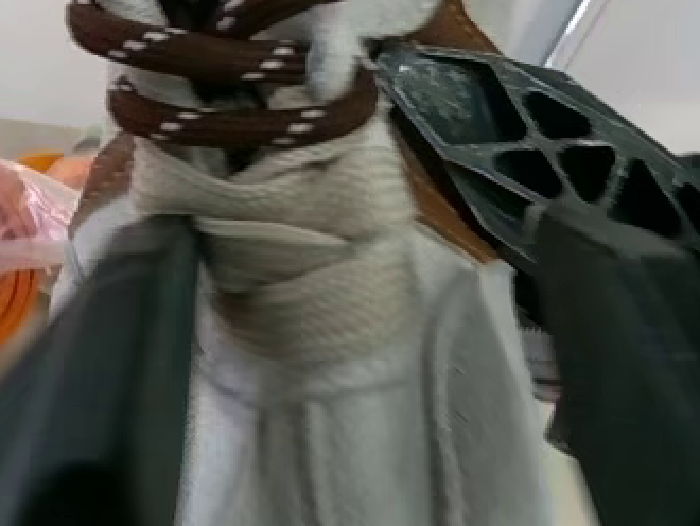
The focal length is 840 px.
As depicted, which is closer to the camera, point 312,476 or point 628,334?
point 628,334

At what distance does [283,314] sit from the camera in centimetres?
10.1

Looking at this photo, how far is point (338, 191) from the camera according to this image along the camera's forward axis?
0.315ft

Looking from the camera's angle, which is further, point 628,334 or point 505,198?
point 505,198

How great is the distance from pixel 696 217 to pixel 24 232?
345 millimetres

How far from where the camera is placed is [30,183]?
41.7cm

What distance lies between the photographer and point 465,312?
10.7 cm

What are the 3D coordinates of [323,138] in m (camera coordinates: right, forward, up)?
(-0.003, 0.093, 0.014)

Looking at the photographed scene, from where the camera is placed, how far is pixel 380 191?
9.8 cm

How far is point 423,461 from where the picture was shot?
0.105 metres

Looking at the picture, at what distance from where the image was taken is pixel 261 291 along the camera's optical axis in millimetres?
101

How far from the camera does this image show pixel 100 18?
0.088 metres

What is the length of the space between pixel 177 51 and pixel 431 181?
3.8 centimetres

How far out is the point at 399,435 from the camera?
0.104 m

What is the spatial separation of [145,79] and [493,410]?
58mm

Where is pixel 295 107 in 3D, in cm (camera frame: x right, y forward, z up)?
(-0.6, 9.2, 1.7)

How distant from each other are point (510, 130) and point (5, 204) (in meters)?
0.350

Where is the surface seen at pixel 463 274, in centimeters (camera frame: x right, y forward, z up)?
(1.4, 10.8, -0.1)

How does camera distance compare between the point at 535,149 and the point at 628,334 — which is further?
the point at 535,149

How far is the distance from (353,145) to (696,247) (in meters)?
0.058

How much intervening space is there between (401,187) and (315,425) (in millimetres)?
30
